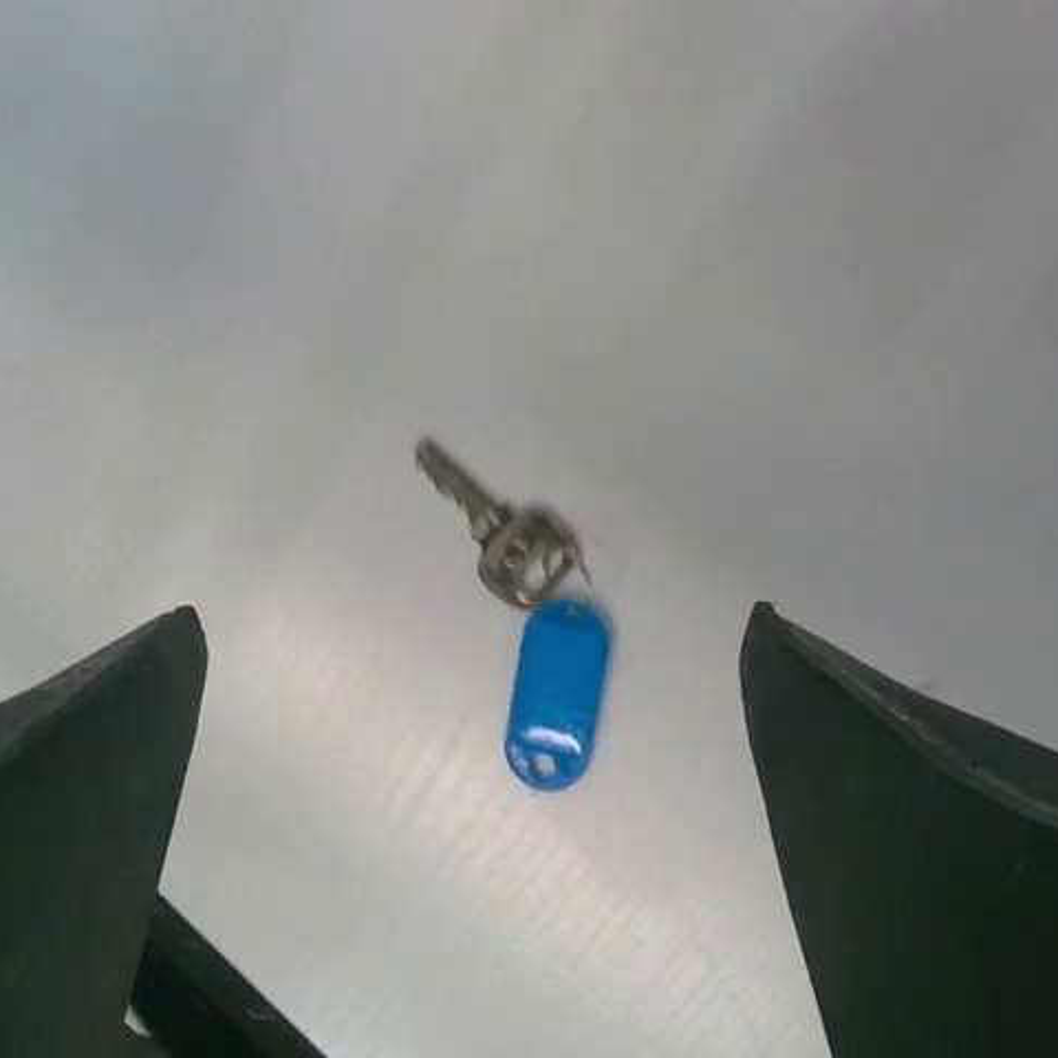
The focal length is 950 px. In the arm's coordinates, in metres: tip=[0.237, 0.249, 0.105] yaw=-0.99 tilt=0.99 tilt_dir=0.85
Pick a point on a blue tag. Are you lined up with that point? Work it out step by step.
Blue tag: at (558, 684)
Where the gripper would land if it went straight down: (613, 613)
Gap right in the picture ≈ -0.012 m
Gap up in the picture ≈ -0.018 m
Picture right, in the arm's axes = (cos(yaw), sin(yaw)) = (cos(-0.99), sin(-0.99)) = (0.549, -0.836)
Picture up, in the arm's axes = (-sin(yaw), cos(yaw)) = (0.836, 0.549)
Move = gap right * picture right + gap up * picture up = -0.012 * (0.549, -0.836) + (-0.018) * (0.836, 0.549) = (-0.022, 0.000) m
New position = tip + move = (0.237, 0.249) + (-0.022, 0.000) = (0.215, 0.249) m
Length of the move = sqrt((-0.022)^2 + 0.000^2) = 0.022 m
Lined up (within 0.02 m)? 0.022 >= 0.02, so no
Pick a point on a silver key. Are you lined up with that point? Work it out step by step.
Silver key: at (527, 538)
Where the gripper would land if it went straight down: (613, 613)
Gap right in the picture ≈ -0.021 m
Gap up in the picture ≈ 0.019 m
Picture right, in the arm's axes = (cos(yaw), sin(yaw)) = (cos(-0.99), sin(-0.99)) = (0.549, -0.836)
Picture up, in the arm's axes = (-sin(yaw), cos(yaw)) = (0.836, 0.549)
Move = gap right * picture right + gap up * picture up = -0.021 * (0.549, -0.836) + 0.019 * (0.836, 0.549) = (0.004, 0.028) m
New position = tip + move = (0.237, 0.249) + (0.004, 0.028) = (0.241, 0.277) m
Length of the move = sqrt(0.004^2 + 0.028^2) = 0.028 m
Lined up (within 0.02 m)? 0.028 >= 0.02, so no
